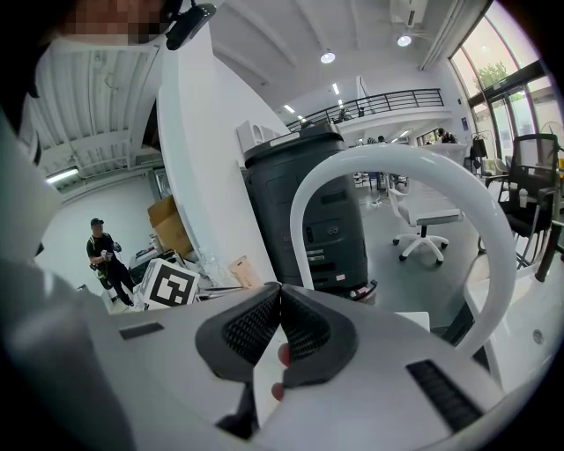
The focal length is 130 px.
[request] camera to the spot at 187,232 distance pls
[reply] 118.7 centimetres
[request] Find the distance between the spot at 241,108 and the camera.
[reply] 176.2 centimetres
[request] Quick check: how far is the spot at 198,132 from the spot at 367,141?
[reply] 612.5 centimetres
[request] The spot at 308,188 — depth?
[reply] 10.8 centimetres
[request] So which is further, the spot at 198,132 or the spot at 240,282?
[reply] the spot at 198,132
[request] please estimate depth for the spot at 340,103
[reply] 406.2 centimetres
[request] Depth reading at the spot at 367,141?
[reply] 430.7 centimetres
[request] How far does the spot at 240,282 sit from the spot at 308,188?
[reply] 25.5 centimetres
